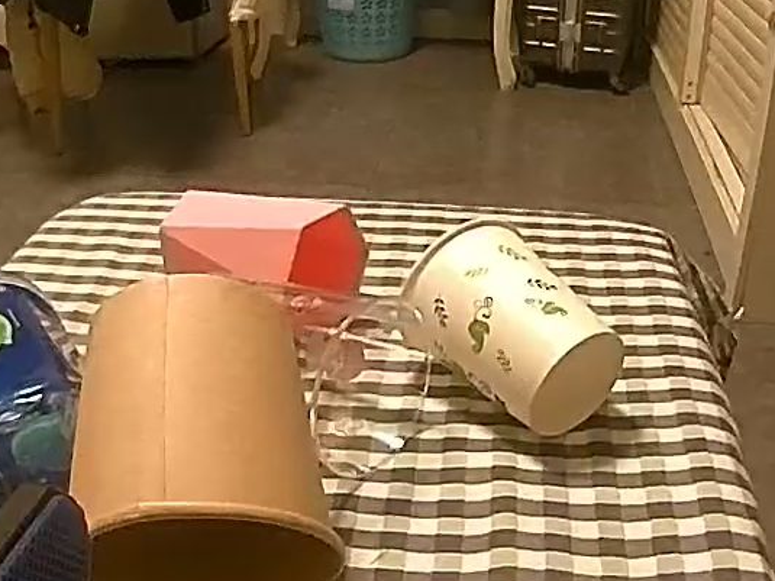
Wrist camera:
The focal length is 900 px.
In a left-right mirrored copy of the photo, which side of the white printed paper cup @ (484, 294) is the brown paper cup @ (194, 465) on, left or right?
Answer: right
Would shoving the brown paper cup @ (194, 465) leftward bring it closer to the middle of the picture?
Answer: no
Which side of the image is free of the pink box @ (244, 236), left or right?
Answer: right
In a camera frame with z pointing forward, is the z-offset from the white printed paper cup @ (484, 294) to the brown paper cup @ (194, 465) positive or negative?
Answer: negative
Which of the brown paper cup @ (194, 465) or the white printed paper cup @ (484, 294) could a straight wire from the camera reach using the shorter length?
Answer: the brown paper cup
